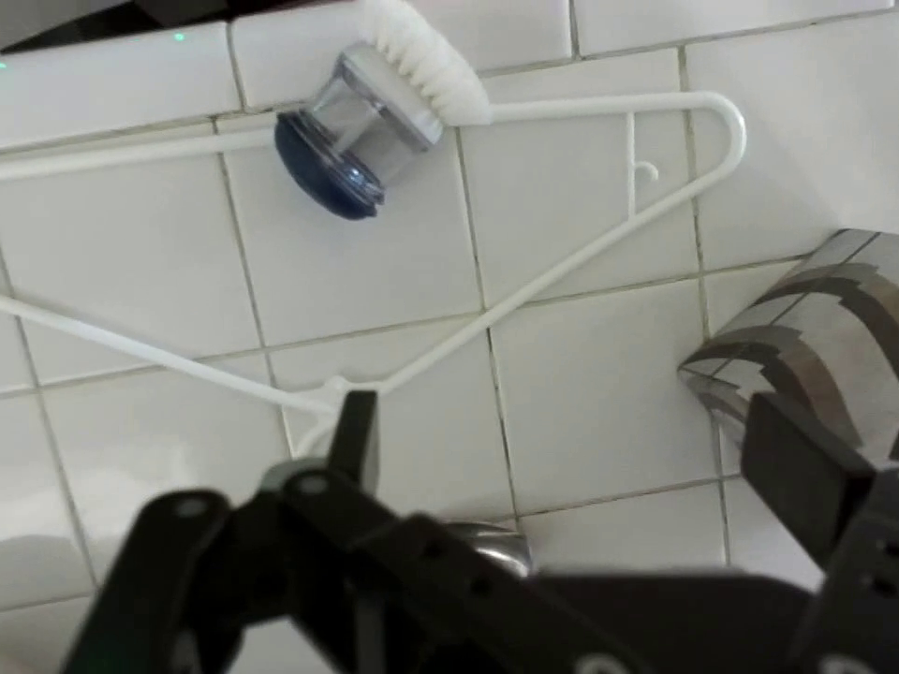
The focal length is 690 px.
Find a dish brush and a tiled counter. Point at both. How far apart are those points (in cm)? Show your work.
Dish brush: at (367, 131), depth ≈ 28.3 cm
Tiled counter: at (602, 375), depth ≈ 35.7 cm
Gap across the image ≈ 15.5 cm
Depth gap = 35.7 − 28.3 = 7.4 cm
Distance = √(gap across the image² + depth gap²) = √(15.5² + 7.4²) = 17.2 cm
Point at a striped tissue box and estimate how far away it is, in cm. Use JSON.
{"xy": [854, 328], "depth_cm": 27.8}
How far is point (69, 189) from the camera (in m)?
0.32
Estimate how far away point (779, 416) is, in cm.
14.5
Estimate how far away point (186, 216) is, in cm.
32.7
